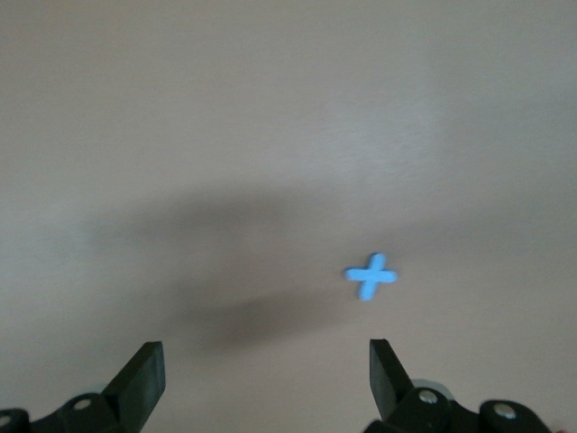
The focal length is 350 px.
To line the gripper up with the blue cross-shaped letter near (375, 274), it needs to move 7.8 centimetres to the right.
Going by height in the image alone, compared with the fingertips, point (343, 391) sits lower.
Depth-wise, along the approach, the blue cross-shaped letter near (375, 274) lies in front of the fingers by 10.9 centimetres.
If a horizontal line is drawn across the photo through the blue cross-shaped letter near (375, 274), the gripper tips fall below it.
